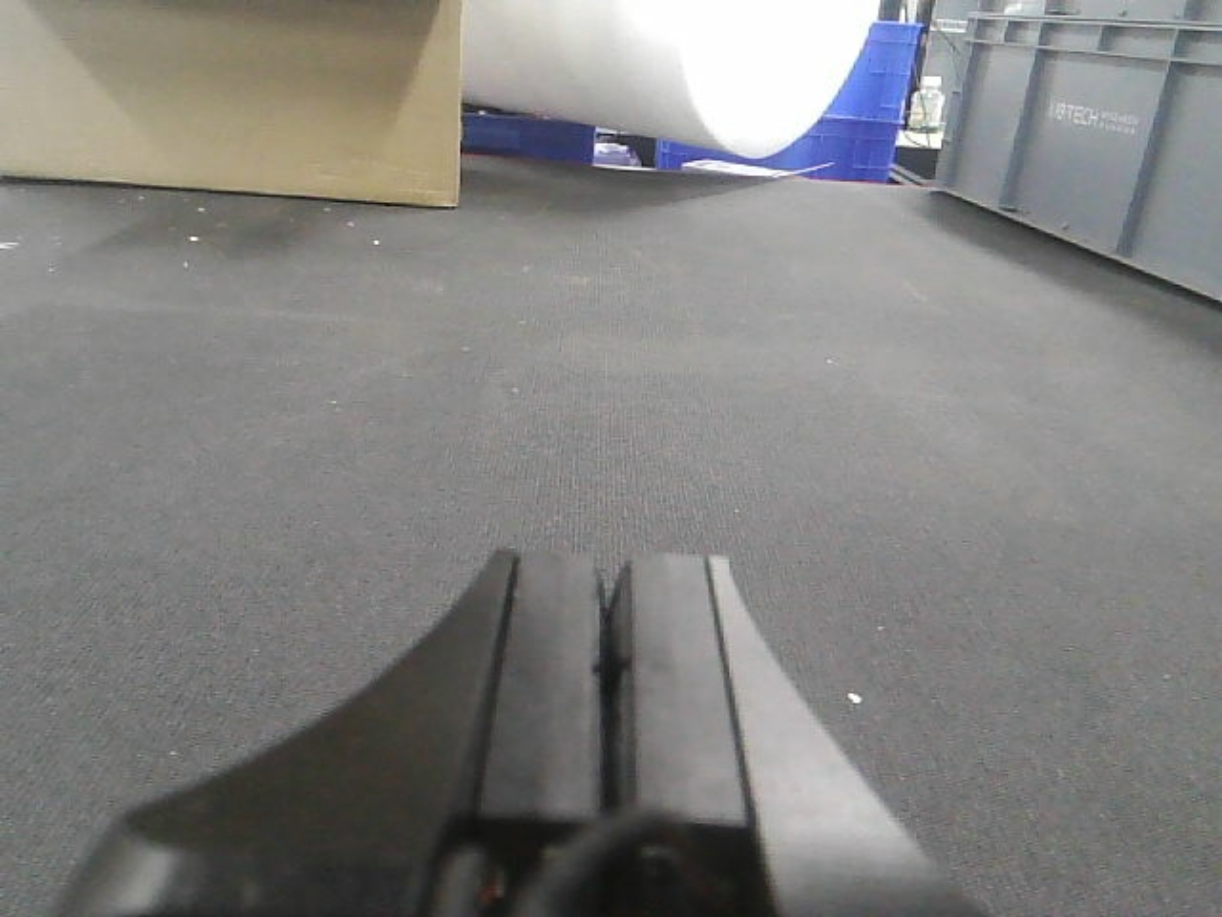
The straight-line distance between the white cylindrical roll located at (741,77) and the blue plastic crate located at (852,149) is 43.3 cm.
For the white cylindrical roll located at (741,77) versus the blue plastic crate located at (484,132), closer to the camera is the white cylindrical roll.
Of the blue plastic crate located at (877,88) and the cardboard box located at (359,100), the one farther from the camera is the blue plastic crate.
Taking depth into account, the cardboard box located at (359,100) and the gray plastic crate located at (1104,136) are 73.7 cm apart.
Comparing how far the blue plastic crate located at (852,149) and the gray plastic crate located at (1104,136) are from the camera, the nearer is the gray plastic crate.
